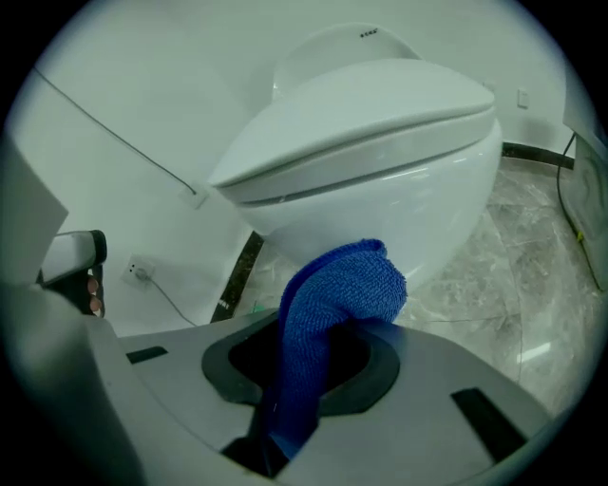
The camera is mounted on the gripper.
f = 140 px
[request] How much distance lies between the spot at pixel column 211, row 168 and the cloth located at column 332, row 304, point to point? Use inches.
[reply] ~27.4 inches
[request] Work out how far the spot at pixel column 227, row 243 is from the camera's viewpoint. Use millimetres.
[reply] ~575 millimetres
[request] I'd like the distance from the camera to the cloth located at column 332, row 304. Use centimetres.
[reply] ~7.7 centimetres
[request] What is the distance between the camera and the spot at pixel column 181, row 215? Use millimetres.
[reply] ~424 millimetres
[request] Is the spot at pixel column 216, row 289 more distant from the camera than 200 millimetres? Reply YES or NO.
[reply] YES
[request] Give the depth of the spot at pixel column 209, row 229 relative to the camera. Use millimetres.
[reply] ~512 millimetres
